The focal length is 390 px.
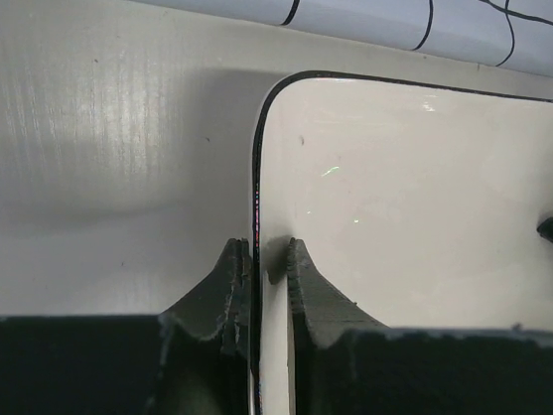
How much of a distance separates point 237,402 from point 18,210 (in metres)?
0.102

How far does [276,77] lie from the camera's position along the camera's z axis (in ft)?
0.557

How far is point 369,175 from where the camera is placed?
0.623ft

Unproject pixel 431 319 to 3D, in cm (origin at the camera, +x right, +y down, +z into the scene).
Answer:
(9.2, 6.7, 23.3)

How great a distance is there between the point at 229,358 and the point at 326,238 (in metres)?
0.123

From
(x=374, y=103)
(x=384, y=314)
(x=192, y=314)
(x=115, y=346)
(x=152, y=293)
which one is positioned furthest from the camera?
(x=384, y=314)

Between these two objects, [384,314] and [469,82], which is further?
[469,82]

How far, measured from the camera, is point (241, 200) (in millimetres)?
174

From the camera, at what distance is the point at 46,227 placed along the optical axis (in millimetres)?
133

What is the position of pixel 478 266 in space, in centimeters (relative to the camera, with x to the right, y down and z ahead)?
(12.9, 3.8, 24.9)

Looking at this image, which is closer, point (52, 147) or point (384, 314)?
point (52, 147)

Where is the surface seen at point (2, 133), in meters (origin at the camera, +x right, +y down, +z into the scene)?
(-0.086, -0.023, 0.120)

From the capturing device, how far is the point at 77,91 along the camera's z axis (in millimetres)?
130

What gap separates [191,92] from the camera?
5.93 inches

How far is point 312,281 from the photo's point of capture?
0.329 feet

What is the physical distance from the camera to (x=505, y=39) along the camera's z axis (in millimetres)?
237

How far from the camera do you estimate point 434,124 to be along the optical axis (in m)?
0.207

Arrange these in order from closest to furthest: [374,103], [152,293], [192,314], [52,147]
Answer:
1. [192,314]
2. [52,147]
3. [152,293]
4. [374,103]

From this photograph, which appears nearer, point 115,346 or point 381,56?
point 115,346

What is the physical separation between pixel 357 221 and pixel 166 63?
11.1 cm

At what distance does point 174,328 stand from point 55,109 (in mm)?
117

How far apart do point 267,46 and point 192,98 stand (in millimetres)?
41

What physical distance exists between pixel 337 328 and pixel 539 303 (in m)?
0.291
